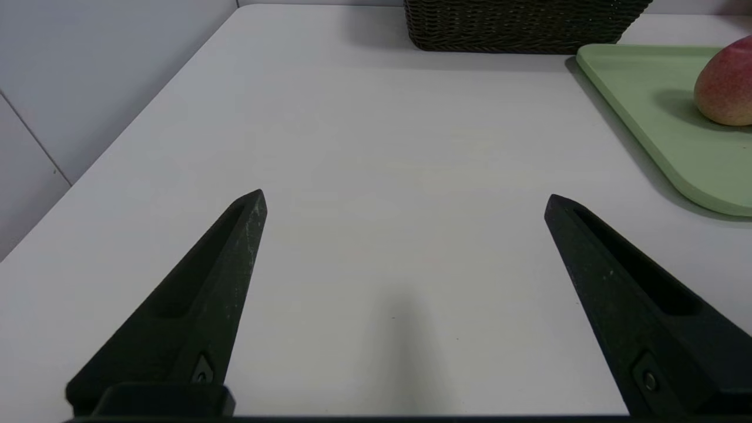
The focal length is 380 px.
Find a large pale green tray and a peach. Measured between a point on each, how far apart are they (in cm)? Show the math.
Large pale green tray: pixel (643, 75), depth ~ 38.5 cm
Peach: pixel (724, 80), depth ~ 29.8 cm
Gap across the image ~ 3.6 cm
Depth gap = 38.5 - 29.8 = 8.7 cm
Total distance = sqrt(gap across the image**2 + depth gap**2) = sqrt(3.6**2 + 8.7**2) = 9.4 cm
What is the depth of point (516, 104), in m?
0.35
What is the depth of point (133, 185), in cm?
26.2
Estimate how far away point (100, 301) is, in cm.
19.7
